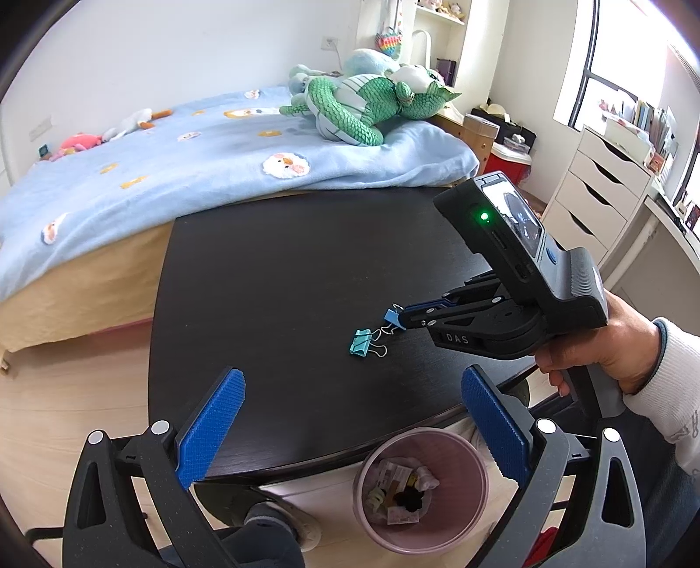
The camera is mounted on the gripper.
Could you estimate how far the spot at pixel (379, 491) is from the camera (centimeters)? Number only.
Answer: 42.8
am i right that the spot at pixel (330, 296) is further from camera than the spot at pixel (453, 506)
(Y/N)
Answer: N
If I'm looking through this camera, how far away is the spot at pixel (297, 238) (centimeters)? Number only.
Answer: 35.5
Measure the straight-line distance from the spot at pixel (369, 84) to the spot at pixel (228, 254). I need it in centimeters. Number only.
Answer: 46.8
